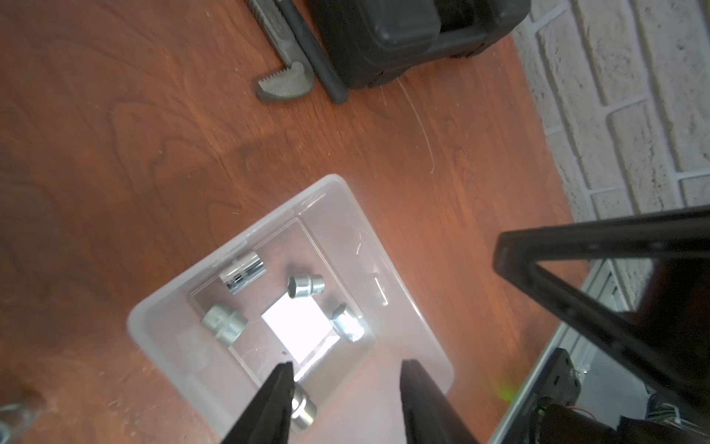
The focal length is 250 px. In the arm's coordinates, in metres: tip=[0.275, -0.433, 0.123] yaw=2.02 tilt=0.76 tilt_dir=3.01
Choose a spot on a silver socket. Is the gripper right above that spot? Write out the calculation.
Silver socket: at (307, 285)
Spot straight below the gripper: (286, 318)
Gap right in the picture ≈ 0.014 m
Gap up in the picture ≈ 0.022 m
Picture right, in the arm's axes = (cos(yaw), sin(yaw)) = (cos(2.02), sin(2.02)) = (-0.434, 0.901)
Picture up, in the arm's axes = (-sin(yaw), cos(yaw)) = (-0.901, -0.434)
Move = gap right × picture right + gap up × picture up = 0.014 × (-0.434, 0.901) + 0.022 × (-0.901, -0.434) = (-0.026, 0.003) m
Target = tip + move = (0.275, -0.433) + (-0.026, 0.003) = (0.249, -0.430) m
Distance to move = √((-0.026)² + 0.003²) = 0.026 m
Lined up (within 0.02 m)? 0.026 ≥ 0.02, so no
